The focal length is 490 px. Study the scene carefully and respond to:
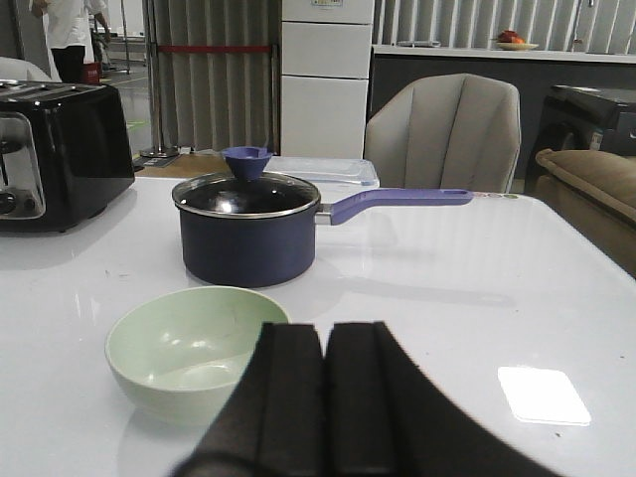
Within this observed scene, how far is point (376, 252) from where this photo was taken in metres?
0.65

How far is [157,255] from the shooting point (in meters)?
0.61

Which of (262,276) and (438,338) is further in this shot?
(262,276)

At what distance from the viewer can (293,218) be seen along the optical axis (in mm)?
529

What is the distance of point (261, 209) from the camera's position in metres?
0.57

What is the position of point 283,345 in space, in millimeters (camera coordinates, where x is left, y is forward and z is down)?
(7, 104, 25)

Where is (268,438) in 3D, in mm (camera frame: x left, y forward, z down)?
(7, 76, 33)

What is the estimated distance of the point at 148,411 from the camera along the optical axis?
0.33 metres

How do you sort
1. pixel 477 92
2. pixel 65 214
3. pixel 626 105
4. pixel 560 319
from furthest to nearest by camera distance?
pixel 626 105 > pixel 477 92 > pixel 65 214 > pixel 560 319

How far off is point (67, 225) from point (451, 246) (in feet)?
1.71

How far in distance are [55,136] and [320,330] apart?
0.42 m

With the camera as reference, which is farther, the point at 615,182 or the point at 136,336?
the point at 615,182

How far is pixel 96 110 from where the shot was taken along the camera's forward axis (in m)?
0.71

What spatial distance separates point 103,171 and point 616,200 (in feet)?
4.05

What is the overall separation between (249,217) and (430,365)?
0.741 feet

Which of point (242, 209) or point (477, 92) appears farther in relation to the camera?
point (477, 92)

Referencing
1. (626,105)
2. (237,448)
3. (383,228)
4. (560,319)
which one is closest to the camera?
(237,448)

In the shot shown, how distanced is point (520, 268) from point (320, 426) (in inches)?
23.66

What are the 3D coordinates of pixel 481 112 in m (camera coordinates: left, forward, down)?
(-0.505, 1.492, -0.346)

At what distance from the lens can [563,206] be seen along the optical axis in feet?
5.12

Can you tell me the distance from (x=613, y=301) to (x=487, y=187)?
948mm

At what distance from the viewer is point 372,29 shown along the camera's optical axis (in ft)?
10.28

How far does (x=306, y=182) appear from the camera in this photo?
0.61 m
